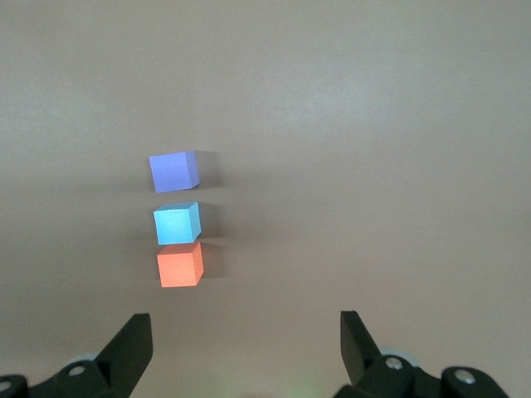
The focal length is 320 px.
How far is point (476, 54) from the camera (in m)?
0.521
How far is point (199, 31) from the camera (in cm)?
52.8
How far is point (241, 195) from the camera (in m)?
0.583
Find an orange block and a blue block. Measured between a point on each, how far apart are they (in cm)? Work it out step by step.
Orange block: at (179, 260), depth ≈ 55.7 cm
Blue block: at (177, 223), depth ≈ 53.6 cm
Gap across the image ≈ 6.6 cm
Depth gap = 55.7 - 53.6 = 2.1 cm
Distance = √(gap across the image² + depth gap²) = √(6.6² + 2.1²) = 6.9 cm
